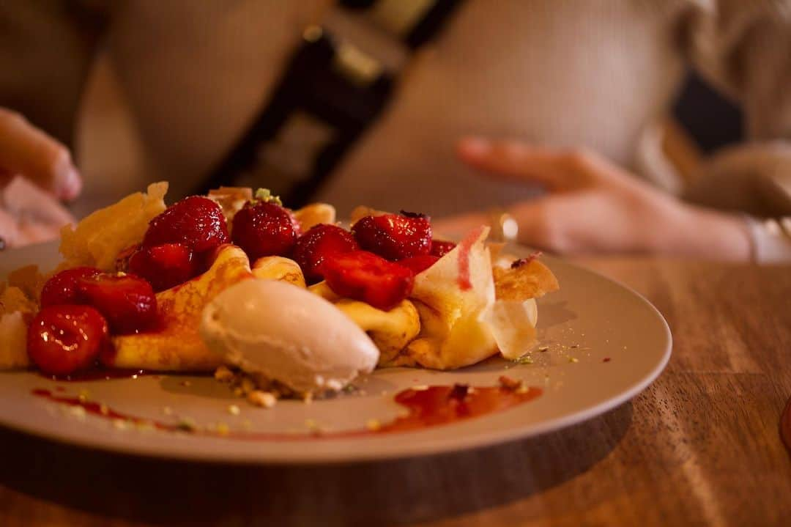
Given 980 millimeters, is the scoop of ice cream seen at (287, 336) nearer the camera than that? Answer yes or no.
yes
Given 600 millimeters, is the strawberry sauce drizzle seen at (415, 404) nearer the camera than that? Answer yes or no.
yes
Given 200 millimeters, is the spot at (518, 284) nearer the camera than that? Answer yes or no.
no
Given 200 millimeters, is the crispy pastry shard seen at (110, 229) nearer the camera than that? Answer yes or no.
no
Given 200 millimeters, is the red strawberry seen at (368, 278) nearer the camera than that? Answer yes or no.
no
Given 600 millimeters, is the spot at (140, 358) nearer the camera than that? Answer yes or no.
yes
